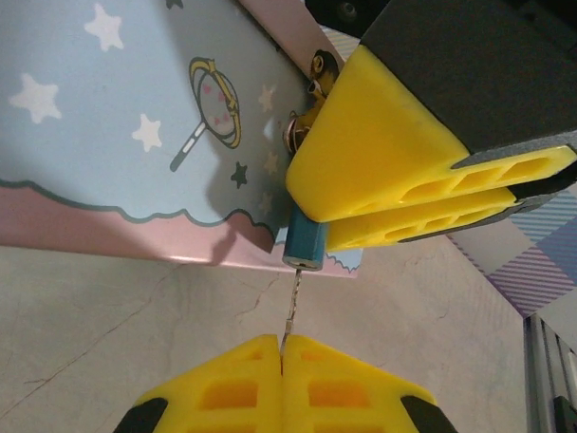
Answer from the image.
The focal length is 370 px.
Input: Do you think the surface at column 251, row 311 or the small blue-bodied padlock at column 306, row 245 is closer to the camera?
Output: Depth-wise, of the surface at column 251, row 311 and the small blue-bodied padlock at column 306, row 245, the nearer is the small blue-bodied padlock at column 306, row 245.
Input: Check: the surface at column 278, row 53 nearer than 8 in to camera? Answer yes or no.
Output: Yes
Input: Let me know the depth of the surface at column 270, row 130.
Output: The surface at column 270, row 130 appears at a camera distance of 100 mm.
